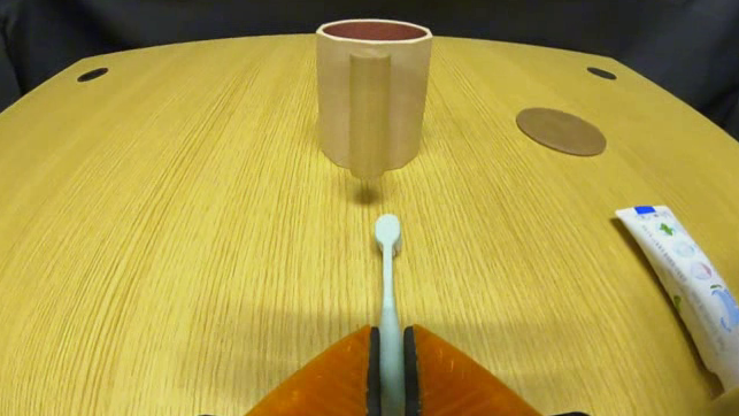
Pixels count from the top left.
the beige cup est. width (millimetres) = 69
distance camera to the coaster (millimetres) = 326
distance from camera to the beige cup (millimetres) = 185
